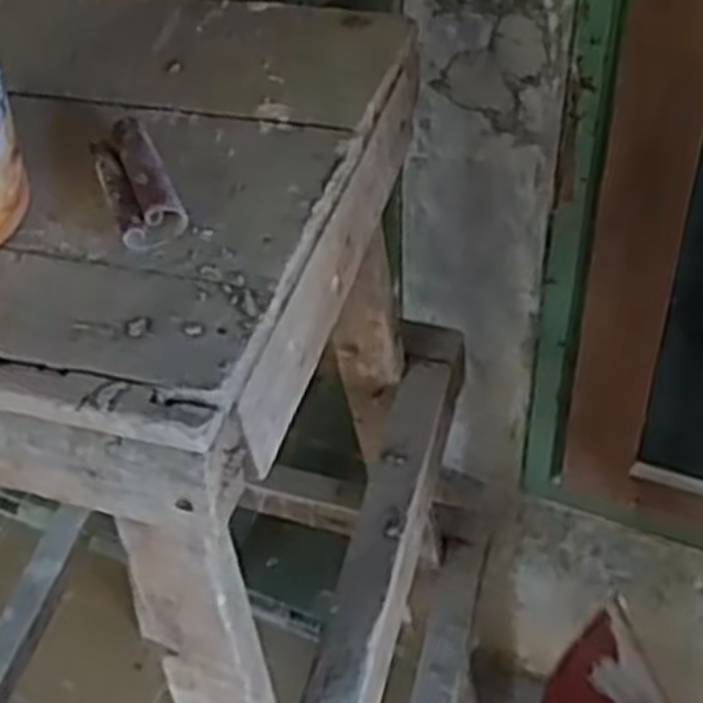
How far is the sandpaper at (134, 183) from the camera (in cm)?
58.5
